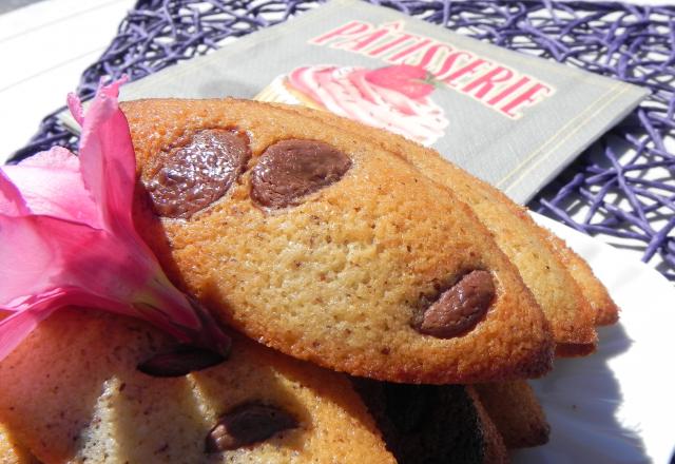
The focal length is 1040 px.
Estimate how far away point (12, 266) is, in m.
0.18
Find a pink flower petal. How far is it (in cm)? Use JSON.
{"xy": [109, 158], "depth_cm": 19.1}
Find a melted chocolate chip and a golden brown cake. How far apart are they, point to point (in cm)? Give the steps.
Melted chocolate chip: at (295, 171), depth ≈ 19.9 cm
Golden brown cake: at (328, 245), depth ≈ 19.2 cm
Offset across the image ≈ 1.5 cm
Depth offset = 19.9 - 19.2 = 0.7 cm
Distance = sqrt(offset across the image^2 + depth offset^2) = sqrt(1.5^2 + 0.7^2) = 1.7 cm
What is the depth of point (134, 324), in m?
0.20
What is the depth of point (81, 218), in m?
0.18
